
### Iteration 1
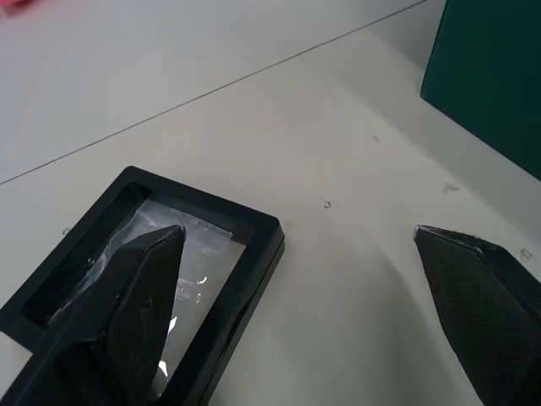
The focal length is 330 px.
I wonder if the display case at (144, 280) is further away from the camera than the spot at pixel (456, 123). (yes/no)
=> No.

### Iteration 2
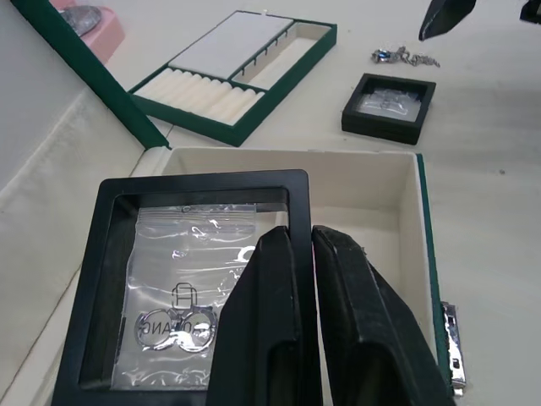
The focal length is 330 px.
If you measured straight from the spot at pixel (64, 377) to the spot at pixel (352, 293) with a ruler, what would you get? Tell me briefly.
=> Around 82 millimeters, point to point.

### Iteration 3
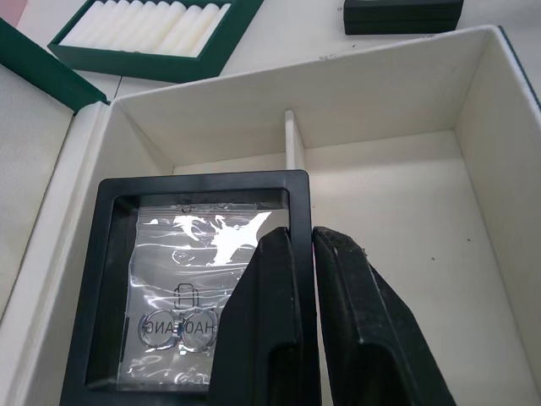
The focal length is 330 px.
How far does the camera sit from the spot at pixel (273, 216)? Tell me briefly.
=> Maybe 107 millimeters.

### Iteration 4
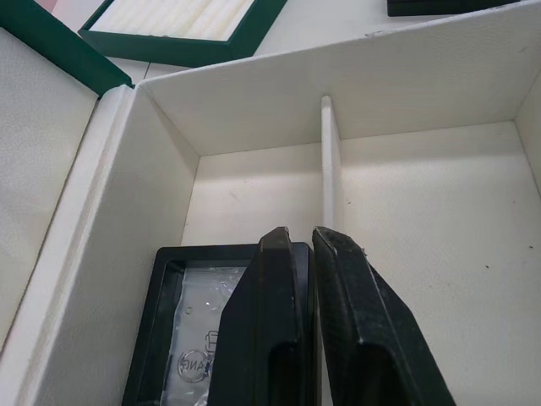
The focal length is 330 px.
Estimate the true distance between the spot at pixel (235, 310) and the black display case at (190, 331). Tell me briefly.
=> About 81 millimeters.
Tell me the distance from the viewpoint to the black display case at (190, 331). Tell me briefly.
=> Close to 136 millimeters.
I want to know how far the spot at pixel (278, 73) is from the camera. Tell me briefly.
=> 132 millimeters from the camera.
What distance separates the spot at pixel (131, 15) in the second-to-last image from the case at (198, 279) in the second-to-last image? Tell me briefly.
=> Looks like 273 millimeters.
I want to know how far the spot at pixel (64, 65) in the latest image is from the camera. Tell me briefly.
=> Roughly 144 millimeters from the viewpoint.
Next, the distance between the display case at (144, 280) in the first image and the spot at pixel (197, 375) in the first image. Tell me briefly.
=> 36 millimeters
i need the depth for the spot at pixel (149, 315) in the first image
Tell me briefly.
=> The spot at pixel (149, 315) in the first image sits about 72 millimeters away.
